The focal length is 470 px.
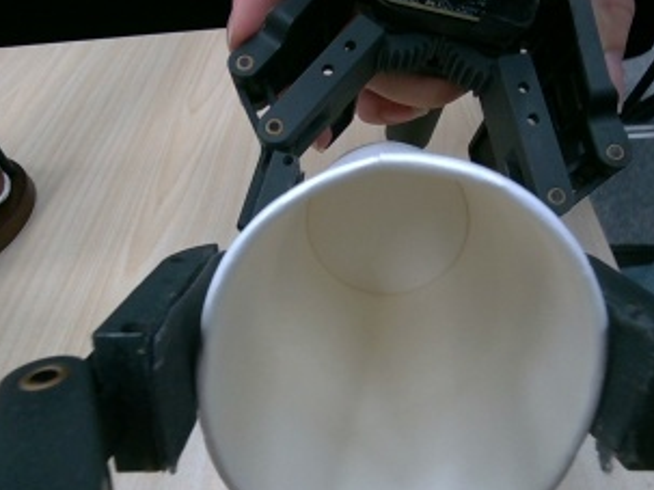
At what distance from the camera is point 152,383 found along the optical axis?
0.065 m

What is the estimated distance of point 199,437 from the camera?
0.653ft

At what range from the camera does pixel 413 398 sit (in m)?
0.098

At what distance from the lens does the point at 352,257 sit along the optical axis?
13.2 cm

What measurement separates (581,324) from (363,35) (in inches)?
3.84

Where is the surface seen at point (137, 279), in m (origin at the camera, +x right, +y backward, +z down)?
(-0.103, -0.256, 0.019)

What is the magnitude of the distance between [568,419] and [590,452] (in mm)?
128

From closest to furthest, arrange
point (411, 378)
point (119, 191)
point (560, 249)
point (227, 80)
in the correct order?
point (560, 249) < point (411, 378) < point (119, 191) < point (227, 80)

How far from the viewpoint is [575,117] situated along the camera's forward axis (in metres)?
0.132

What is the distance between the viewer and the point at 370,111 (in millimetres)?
179

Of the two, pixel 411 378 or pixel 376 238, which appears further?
pixel 376 238

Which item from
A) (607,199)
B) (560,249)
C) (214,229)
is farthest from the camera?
(607,199)

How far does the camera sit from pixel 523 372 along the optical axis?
8.5cm

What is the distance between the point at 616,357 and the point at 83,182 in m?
0.323

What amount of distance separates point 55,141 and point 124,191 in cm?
9.0

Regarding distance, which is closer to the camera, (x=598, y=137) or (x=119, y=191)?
(x=598, y=137)

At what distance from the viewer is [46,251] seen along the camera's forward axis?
27.7 centimetres

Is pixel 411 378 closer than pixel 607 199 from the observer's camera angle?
Yes

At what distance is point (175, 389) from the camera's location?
0.070m

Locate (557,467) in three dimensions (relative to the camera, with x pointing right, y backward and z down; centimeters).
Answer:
(3.8, -7.6, 3.7)

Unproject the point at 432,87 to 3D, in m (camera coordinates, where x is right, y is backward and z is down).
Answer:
(0.036, -0.156, -0.053)

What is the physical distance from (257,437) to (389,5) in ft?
0.377

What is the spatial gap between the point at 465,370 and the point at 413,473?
23mm
